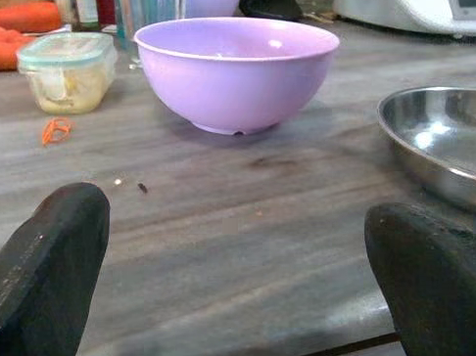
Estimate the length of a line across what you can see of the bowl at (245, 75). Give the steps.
True size ≈ 11.7 cm
Edges: (145, 75), (325, 75)
Size in the image = 325 - 145 = 180 px
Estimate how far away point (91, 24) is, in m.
0.597
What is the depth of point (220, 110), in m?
0.249
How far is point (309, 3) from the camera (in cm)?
72.8
